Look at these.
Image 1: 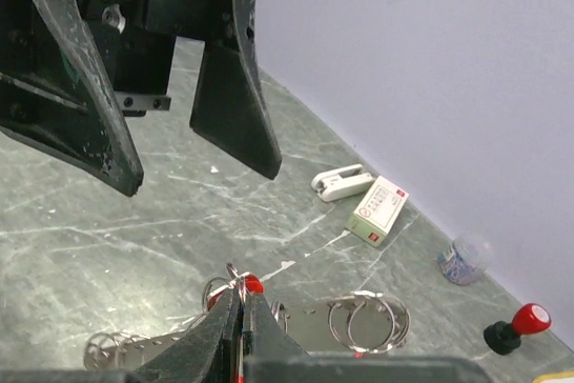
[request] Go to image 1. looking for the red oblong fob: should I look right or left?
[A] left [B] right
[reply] [B]
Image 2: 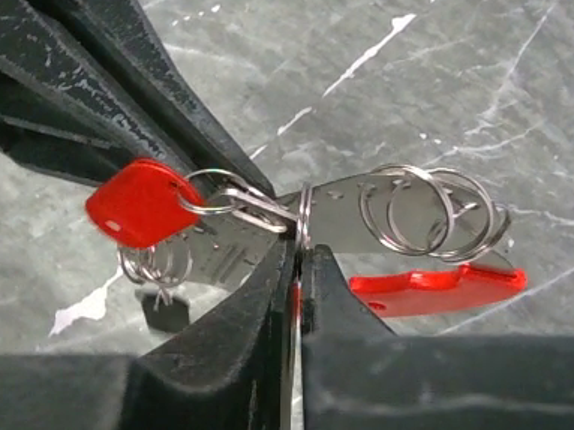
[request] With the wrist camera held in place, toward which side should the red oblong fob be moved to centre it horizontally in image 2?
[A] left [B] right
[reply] [B]
